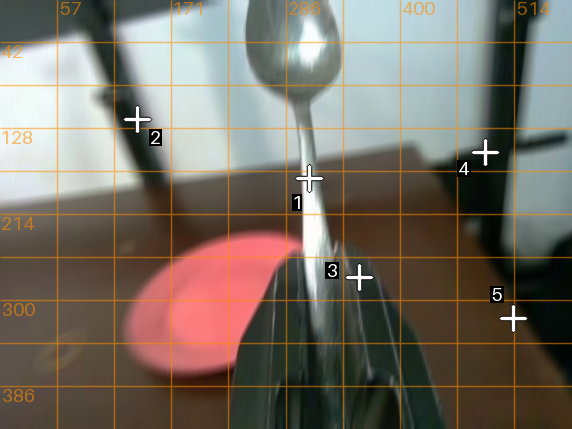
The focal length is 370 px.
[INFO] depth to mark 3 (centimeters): 8.4
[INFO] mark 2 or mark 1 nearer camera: mark 1
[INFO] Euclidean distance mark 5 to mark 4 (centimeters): 64.9
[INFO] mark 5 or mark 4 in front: mark 5
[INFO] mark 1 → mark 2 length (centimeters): 83.4
